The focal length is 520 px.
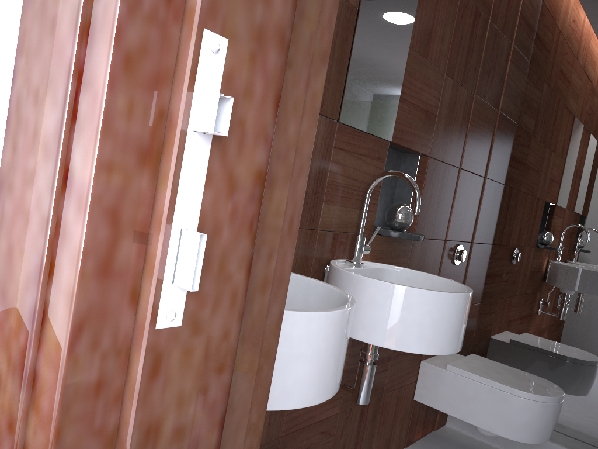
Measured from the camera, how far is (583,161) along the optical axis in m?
2.49

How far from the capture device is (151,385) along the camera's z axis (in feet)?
0.79

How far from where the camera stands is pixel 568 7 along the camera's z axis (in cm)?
257

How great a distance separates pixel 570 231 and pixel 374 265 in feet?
4.41

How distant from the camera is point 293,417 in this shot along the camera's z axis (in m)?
1.59

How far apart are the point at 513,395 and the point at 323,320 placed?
151cm

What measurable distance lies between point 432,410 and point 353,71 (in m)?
1.75

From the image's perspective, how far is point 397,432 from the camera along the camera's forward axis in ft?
7.34

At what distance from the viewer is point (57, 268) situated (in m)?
0.22

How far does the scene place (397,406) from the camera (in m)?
2.19

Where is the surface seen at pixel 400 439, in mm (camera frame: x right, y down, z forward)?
(448, 946, 2277)

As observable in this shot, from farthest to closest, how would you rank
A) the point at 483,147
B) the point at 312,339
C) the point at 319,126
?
the point at 483,147 → the point at 319,126 → the point at 312,339

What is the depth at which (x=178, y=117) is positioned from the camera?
9.0 inches

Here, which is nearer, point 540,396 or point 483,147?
point 540,396

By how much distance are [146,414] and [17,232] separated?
0.34 feet

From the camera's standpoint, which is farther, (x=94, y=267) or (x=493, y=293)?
(x=493, y=293)

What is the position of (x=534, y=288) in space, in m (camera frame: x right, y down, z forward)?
(1.18, 0.32, 2.60)

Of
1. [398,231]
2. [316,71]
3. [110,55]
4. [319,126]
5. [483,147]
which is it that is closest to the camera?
[110,55]

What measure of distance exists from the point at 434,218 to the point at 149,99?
201 centimetres

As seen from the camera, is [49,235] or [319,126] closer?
[49,235]

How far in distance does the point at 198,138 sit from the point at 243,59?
0.05 meters

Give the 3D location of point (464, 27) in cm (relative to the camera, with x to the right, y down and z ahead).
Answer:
(65, -77, 202)

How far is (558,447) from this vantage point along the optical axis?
2348 mm
